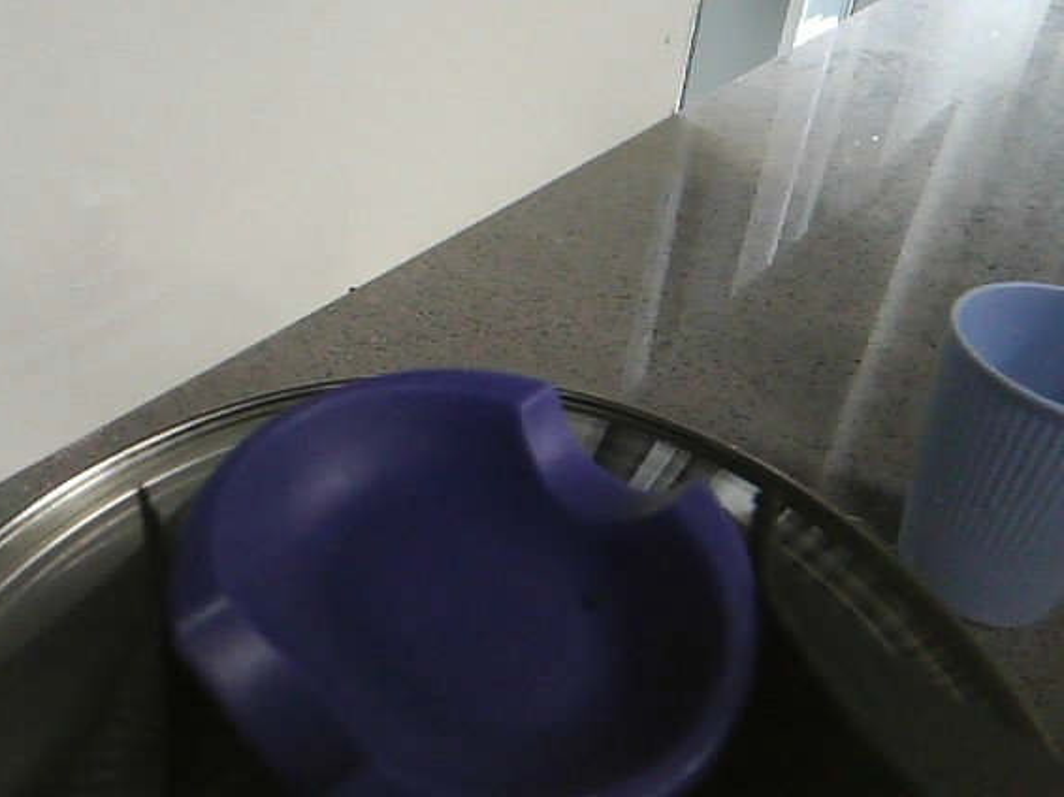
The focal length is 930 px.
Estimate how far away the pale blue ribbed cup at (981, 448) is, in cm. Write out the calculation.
Actual size ≈ 12.9 cm
Opposite edges: (981, 287), (981, 622)
Size in pixels = 622 - 287 = 335 px
Depth = focal length * actual size / size in pixels = 930 * 12.9 / 335 = 35.8 cm
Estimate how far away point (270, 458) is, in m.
0.11
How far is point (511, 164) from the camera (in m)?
0.58
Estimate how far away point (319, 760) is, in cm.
7.9
